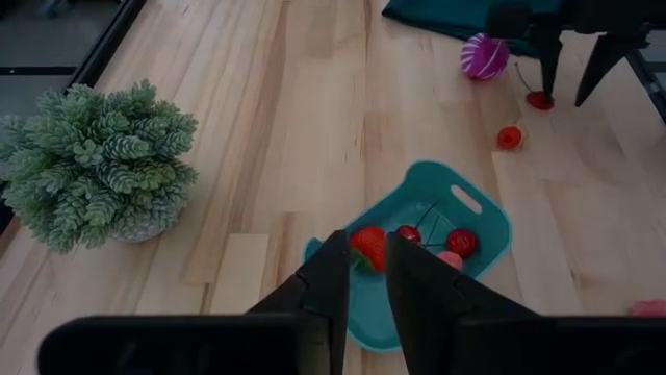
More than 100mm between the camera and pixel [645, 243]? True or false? True.
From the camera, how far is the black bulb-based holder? I don't see a black bulb-based holder.
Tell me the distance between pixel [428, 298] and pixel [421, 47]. 475mm.
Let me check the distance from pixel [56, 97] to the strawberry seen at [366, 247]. 269mm.
